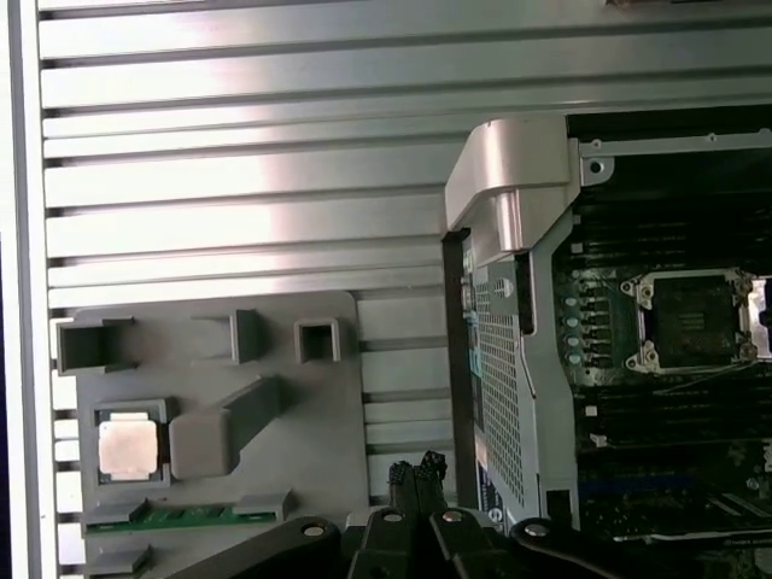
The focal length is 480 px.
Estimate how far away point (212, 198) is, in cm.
37.4
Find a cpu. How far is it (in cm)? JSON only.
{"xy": [128, 443], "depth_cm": 34.8}
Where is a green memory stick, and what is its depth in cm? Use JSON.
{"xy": [182, 518], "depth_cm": 34.3}
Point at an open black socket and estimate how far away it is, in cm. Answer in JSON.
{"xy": [690, 319], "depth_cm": 34.7}
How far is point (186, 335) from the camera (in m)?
0.366
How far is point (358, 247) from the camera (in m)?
0.372
